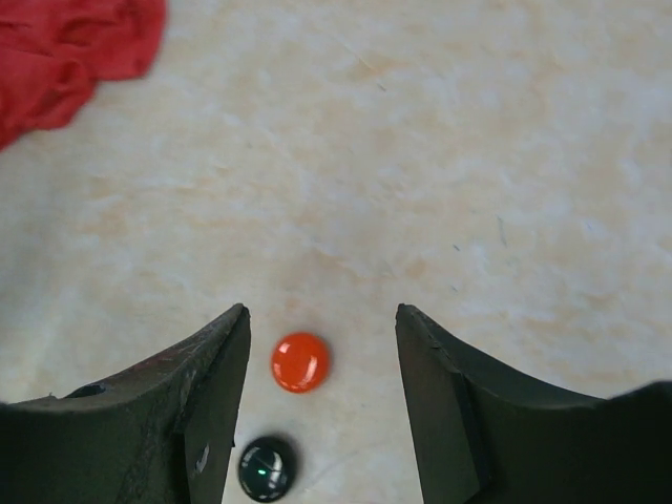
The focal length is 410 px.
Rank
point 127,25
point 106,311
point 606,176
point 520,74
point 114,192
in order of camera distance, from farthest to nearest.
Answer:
point 127,25 → point 114,192 → point 106,311 → point 520,74 → point 606,176

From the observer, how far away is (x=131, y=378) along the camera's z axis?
0.268 feet

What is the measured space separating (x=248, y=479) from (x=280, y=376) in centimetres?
8.1

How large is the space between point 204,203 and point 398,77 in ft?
0.744

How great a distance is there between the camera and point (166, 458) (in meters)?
0.072

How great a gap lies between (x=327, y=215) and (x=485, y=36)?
0.227 metres

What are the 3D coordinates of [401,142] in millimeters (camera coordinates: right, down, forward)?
(60, -104, 378)

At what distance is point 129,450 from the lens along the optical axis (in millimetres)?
58

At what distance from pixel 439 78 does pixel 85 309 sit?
0.416 meters

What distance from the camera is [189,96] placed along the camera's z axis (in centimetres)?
44.9

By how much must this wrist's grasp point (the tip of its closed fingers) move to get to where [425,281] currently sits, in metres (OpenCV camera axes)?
(0.079, 0.002, 0.194)

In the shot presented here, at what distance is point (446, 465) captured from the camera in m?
0.088

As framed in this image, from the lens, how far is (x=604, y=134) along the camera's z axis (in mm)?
339

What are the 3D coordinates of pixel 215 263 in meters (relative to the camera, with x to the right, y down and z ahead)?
(-0.114, 0.007, 0.392)

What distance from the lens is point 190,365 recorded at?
0.291 ft

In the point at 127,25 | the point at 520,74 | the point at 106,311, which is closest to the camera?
the point at 520,74

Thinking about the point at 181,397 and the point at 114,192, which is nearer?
the point at 181,397

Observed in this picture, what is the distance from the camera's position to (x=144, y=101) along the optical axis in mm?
462

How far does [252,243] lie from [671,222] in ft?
1.130

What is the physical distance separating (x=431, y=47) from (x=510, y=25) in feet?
0.245

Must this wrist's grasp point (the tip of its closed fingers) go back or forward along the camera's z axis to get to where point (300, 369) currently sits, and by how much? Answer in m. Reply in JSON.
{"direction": "forward", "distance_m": 0.180}

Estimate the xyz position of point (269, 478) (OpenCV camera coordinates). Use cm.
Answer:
(-5.1, 17.1, 31.3)

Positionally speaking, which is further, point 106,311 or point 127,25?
point 127,25

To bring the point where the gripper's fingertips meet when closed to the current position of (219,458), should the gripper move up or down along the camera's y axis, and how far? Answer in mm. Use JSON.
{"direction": "down", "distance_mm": 33}

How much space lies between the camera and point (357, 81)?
0.404m

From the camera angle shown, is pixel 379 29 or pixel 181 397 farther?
pixel 379 29

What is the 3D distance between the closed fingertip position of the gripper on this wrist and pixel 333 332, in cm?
20.7
